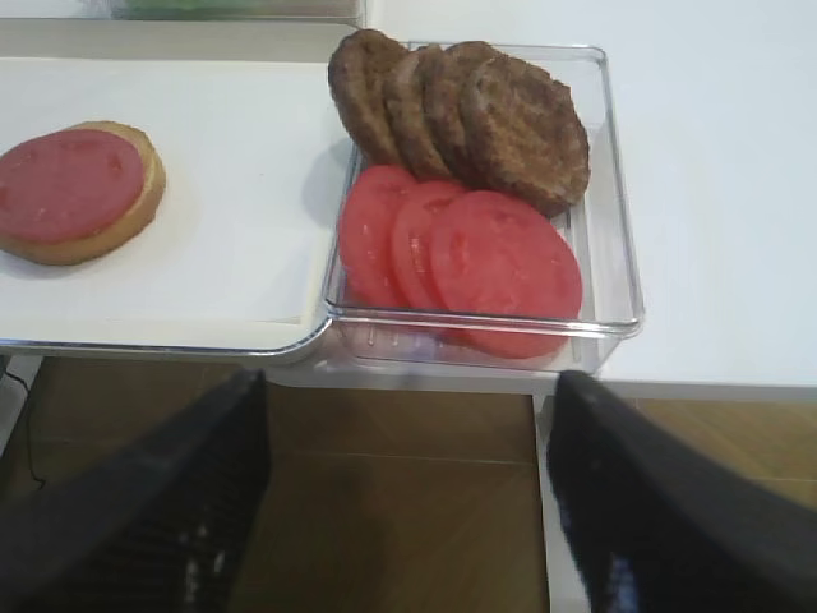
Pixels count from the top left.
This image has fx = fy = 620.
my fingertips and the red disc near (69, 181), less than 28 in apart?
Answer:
yes
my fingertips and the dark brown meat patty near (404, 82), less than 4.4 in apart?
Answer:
no
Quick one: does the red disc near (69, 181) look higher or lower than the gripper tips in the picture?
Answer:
higher
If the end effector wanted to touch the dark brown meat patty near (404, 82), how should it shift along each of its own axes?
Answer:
left by 0.1 in; up by 1.9 in; forward by 9.1 in
